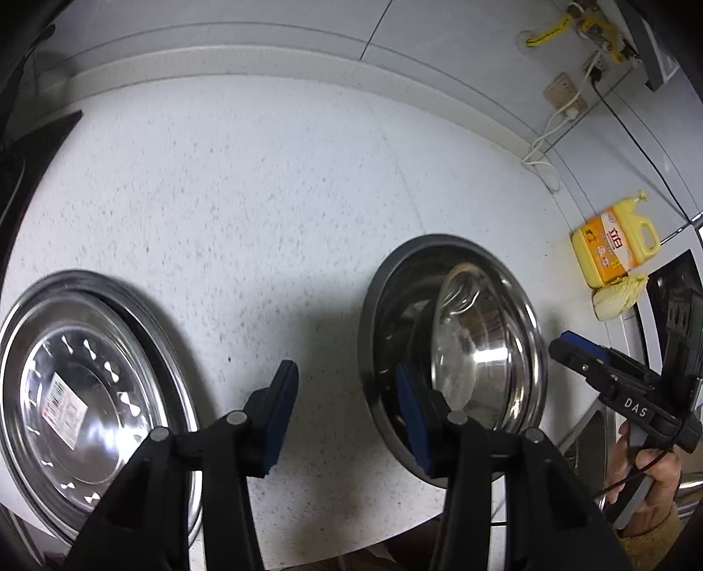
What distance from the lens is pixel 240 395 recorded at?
5.81 inches

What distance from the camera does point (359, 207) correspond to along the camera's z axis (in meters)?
0.238

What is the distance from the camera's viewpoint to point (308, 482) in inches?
5.52

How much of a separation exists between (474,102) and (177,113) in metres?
0.526

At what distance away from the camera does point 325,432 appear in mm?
158

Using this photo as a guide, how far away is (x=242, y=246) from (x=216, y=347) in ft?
0.248

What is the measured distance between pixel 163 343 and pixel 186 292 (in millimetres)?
46

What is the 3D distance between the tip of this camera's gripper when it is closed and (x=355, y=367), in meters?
0.053

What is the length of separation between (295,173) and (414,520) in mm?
312

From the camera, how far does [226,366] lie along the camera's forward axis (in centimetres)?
15.1

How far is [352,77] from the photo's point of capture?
1.087ft

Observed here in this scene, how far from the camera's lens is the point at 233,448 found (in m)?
0.061

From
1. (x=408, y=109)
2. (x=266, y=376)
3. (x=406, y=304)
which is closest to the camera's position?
(x=266, y=376)

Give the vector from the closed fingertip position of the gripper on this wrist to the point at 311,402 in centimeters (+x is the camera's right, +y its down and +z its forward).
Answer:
(-2.3, 3.3, 3.2)

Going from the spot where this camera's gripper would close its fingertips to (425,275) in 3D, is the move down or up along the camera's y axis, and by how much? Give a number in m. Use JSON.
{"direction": "up", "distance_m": 0.050}

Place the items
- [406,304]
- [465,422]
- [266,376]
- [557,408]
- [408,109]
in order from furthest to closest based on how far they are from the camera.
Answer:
[408,109] > [557,408] > [406,304] > [266,376] > [465,422]

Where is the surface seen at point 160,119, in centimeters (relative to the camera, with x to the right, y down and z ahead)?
(-21.2, -20.0, 19.9)

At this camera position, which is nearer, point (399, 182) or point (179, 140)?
point (179, 140)

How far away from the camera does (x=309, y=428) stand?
15.5cm

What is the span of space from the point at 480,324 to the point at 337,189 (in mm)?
173

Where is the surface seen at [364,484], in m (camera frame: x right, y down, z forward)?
(0.011, 0.128, 0.151)

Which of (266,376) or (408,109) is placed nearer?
(266,376)

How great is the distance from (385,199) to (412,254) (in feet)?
0.353

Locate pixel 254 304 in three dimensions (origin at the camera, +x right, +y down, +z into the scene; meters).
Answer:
(-0.062, 0.005, 0.172)

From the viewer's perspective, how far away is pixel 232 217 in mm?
189

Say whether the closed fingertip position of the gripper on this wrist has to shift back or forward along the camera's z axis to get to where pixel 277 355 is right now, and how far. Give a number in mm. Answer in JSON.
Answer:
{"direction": "forward", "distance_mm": 35}
